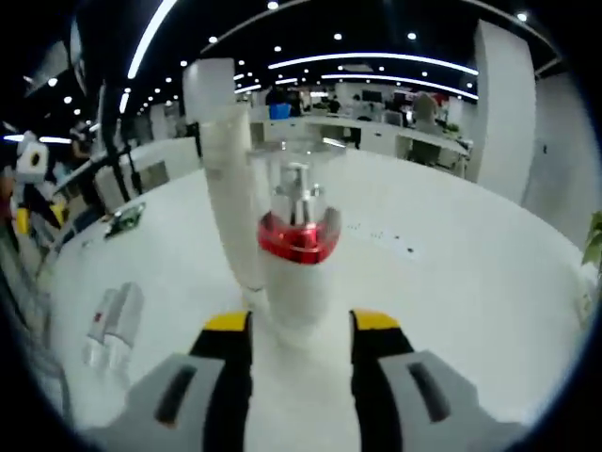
<question>In terms of depth, which comes first from the camera: point <403, 88> or the tall white tube near <229, 169>? Reply in plain English.</question>
<answer>When point <403, 88> and the tall white tube near <229, 169> are compared by distance to the camera, the closer is the tall white tube near <229, 169>.</answer>
<question>In terms of depth, which comes first from the camera: point <261, 389> or point <421, 166>? Reply in plain English.</question>
<answer>When point <261, 389> and point <421, 166> are compared by distance to the camera, the closer is point <261, 389>.</answer>
<question>In terms of depth, which comes first from the camera: point <300, 124> or point <243, 79>? Reply in plain English.</question>
<answer>When point <300, 124> and point <243, 79> are compared by distance to the camera, the closer is point <300, 124>.</answer>
<question>In terms of depth, which comes first from the camera: point <203, 140> or point <243, 269>? Reply in plain English.</question>
<answer>When point <203, 140> and point <243, 269> are compared by distance to the camera, the closer is point <203, 140>.</answer>
<question>Point <261, 389> is how far from the tall white tube near <229, 169>? Reply in plain English.</question>
<answer>In the real scene, the tall white tube near <229, 169> and point <261, 389> are separated by 172 mm, point to point.</answer>
